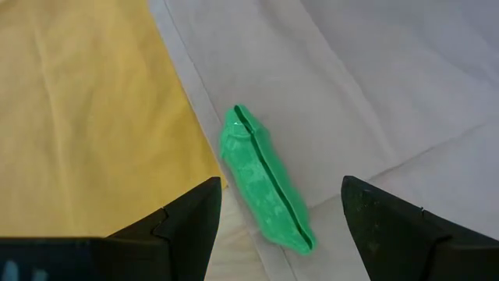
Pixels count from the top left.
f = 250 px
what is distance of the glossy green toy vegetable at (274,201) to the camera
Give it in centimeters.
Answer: The camera is 14.3 centimeters from the glossy green toy vegetable at (274,201).
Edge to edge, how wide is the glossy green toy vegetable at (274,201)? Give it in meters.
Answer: Around 0.030 meters across.
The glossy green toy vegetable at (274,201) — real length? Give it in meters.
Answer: Around 0.093 meters long.
